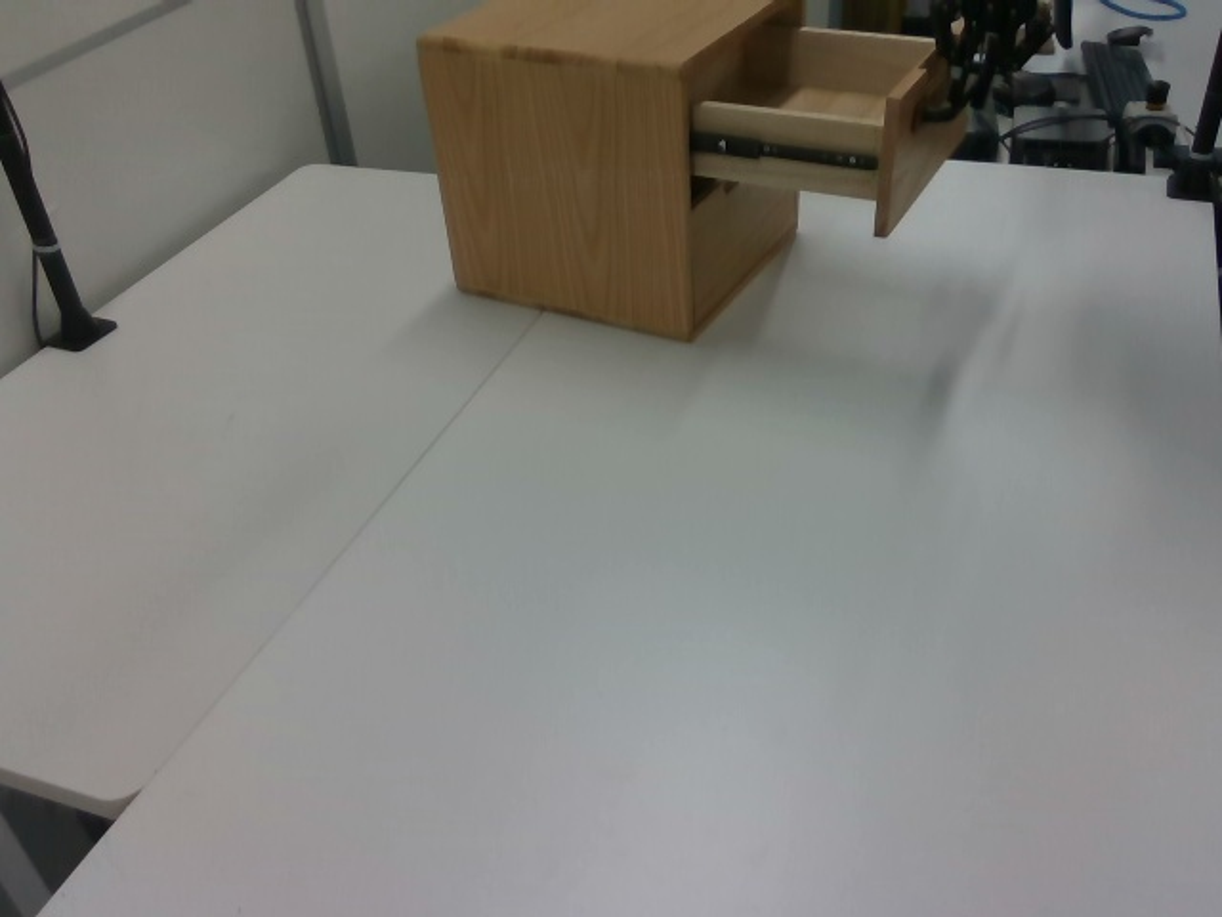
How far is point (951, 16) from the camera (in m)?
1.208
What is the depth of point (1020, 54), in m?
1.231
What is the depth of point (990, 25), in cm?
121.6
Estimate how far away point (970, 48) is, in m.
1.224
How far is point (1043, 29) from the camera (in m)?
1.221
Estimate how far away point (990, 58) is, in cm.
125.0
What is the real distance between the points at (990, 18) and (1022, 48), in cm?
5.5
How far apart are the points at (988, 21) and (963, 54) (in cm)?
3.9
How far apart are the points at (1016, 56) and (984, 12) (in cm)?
6.4
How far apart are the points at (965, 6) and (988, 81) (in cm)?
8.3
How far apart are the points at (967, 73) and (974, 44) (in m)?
0.030
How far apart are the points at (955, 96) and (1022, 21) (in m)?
0.096
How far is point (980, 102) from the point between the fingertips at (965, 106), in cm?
1.7
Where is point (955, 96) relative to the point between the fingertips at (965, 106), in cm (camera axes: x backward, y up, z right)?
1.2, 0.7, -1.4
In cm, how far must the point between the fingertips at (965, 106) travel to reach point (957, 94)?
2.2
